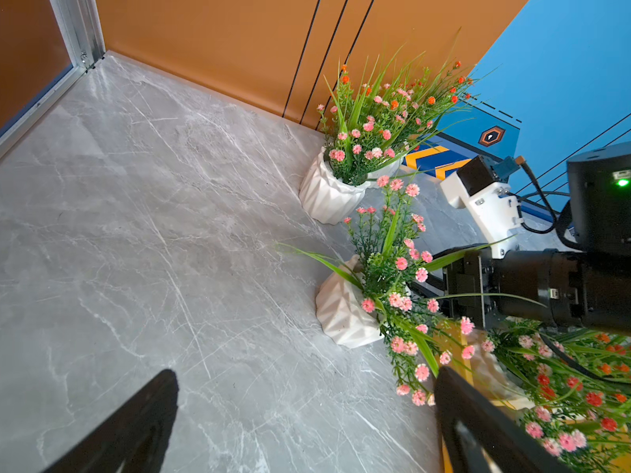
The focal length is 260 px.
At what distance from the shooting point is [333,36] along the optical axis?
1.386ft

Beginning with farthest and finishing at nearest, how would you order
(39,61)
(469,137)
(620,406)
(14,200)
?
(469,137) > (39,61) > (14,200) > (620,406)

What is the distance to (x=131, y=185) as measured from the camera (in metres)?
0.326

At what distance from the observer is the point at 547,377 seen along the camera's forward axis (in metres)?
0.237

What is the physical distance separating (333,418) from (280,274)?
16.3 cm

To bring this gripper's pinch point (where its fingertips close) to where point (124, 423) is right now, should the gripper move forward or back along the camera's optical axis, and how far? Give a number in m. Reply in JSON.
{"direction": "back", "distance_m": 0.029}

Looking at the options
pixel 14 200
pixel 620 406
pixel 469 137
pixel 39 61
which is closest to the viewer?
pixel 620 406

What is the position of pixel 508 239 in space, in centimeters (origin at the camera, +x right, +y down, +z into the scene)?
(18.2, 0.2, 25.6)

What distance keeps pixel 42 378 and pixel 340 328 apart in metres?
0.274

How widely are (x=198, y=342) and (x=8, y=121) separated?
0.373m

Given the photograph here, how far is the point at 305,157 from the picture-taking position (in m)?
0.475

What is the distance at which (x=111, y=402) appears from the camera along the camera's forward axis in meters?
0.228

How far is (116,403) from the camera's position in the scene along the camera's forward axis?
229 mm

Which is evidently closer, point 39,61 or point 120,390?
point 120,390

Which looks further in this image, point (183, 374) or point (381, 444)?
point (381, 444)

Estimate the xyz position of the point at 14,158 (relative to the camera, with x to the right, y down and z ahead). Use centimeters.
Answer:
(-34.1, -8.3, 28.9)

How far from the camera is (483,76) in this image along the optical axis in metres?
0.464

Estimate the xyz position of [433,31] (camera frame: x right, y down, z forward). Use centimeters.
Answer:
(18.3, -29.9, 41.2)

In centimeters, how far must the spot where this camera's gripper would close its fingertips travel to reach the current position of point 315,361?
23.3

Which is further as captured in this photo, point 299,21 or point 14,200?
point 299,21

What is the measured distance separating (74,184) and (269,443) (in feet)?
1.124

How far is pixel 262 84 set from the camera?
19.12 inches

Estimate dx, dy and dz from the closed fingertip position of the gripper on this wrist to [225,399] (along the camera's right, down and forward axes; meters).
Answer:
(-0.087, 0.101, 0.165)

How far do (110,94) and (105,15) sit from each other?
140 mm

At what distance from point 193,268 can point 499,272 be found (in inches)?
12.42

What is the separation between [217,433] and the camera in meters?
0.247

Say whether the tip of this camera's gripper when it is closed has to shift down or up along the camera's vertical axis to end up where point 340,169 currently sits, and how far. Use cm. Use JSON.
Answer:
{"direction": "up", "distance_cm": 13.0}
